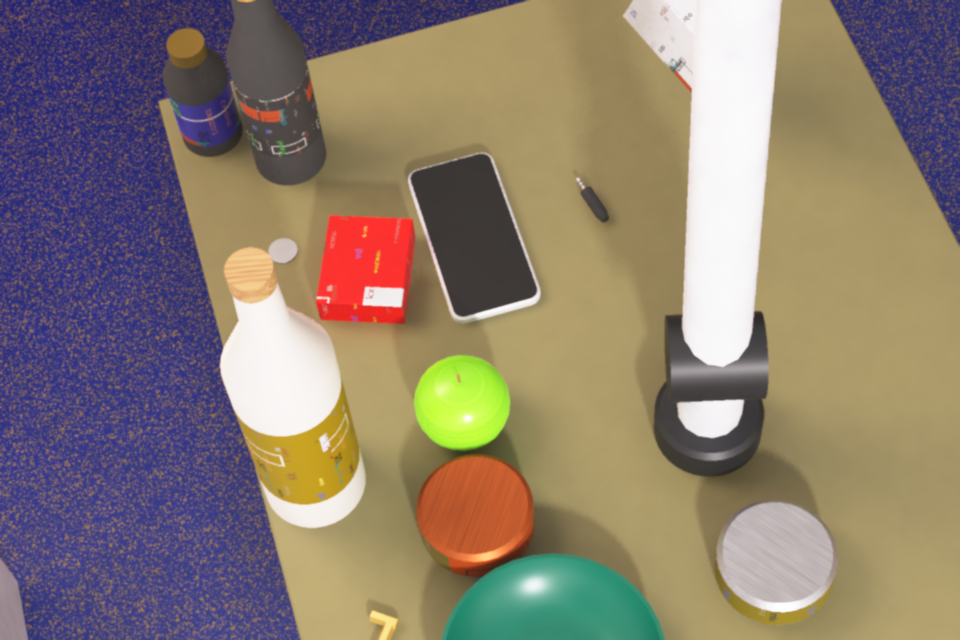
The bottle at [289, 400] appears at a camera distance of 1.19 m.
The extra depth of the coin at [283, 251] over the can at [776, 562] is 0.20 m.
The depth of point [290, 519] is 1.35 m.
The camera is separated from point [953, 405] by 1.37 m.
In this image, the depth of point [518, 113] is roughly 1.53 m.
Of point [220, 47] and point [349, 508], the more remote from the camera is point [220, 47].
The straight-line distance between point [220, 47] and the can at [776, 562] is 1.60 m.
